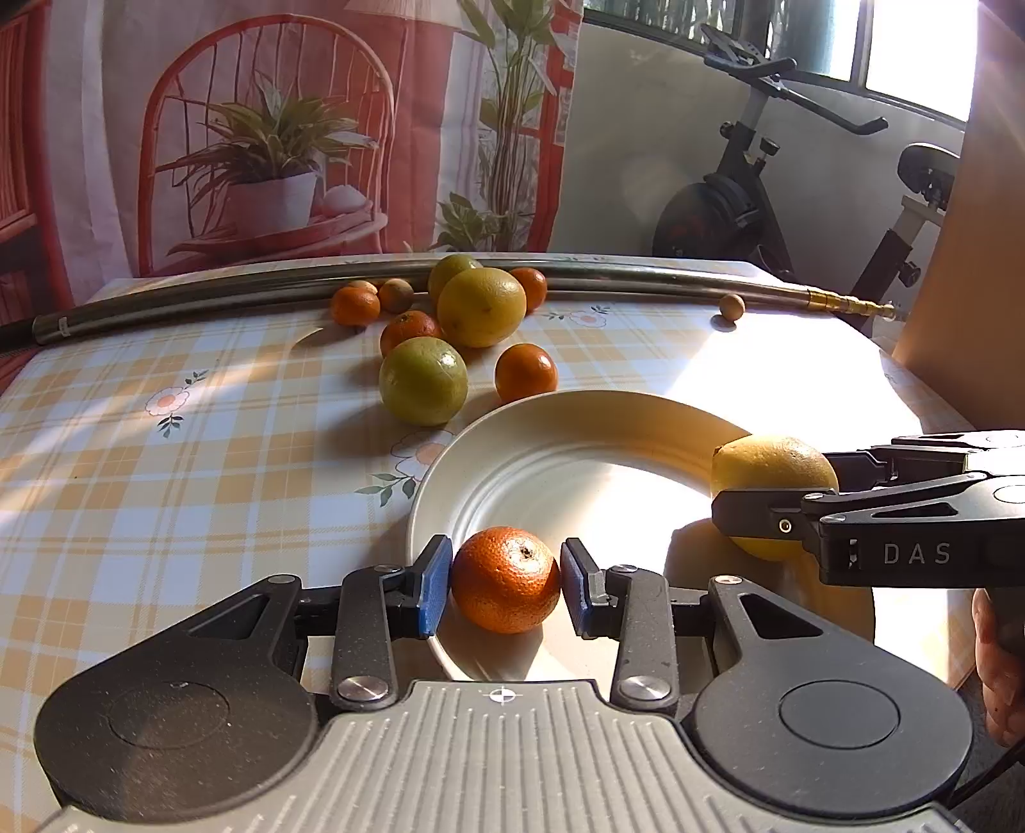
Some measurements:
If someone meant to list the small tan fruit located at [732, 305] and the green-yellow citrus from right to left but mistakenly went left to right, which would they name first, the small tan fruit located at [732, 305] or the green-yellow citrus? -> The green-yellow citrus.
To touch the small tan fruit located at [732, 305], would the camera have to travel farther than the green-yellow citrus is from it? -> Yes.
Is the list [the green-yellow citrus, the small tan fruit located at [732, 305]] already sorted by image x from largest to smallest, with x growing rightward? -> No.
